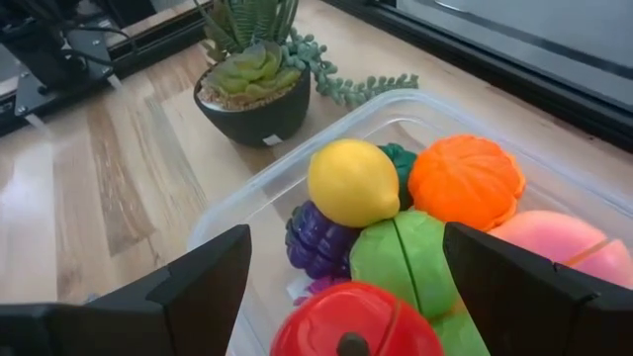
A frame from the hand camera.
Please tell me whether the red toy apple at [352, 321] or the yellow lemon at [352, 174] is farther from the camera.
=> yellow lemon
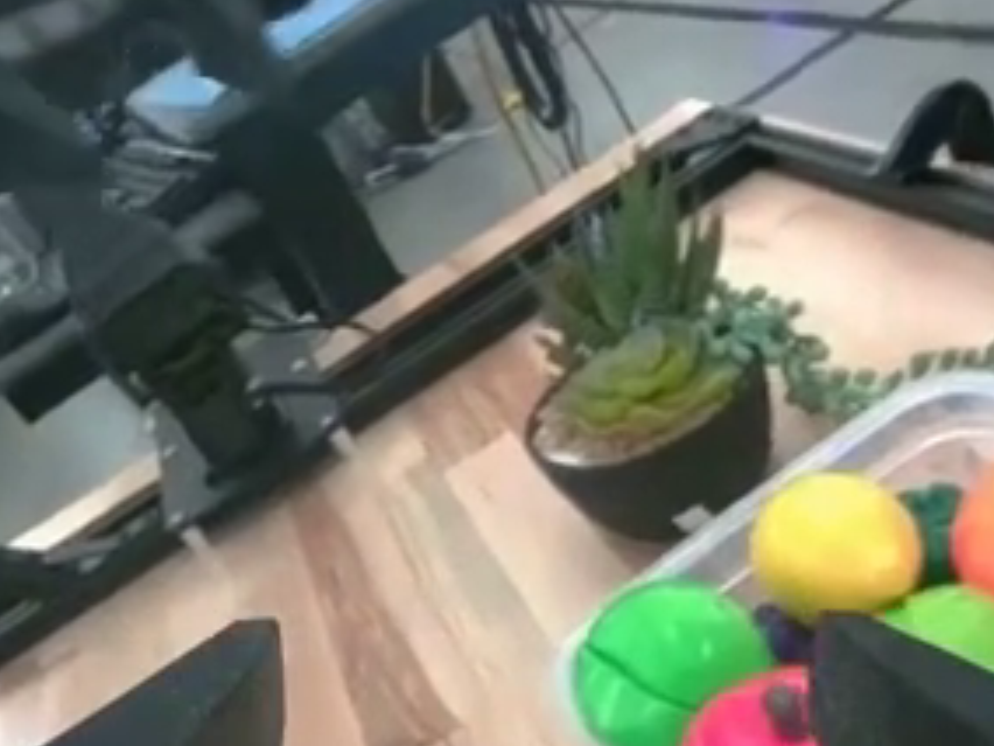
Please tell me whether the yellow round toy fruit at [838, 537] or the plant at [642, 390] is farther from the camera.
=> plant
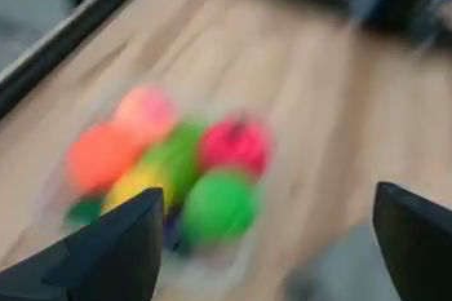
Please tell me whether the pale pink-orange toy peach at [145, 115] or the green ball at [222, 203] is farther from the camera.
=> pale pink-orange toy peach
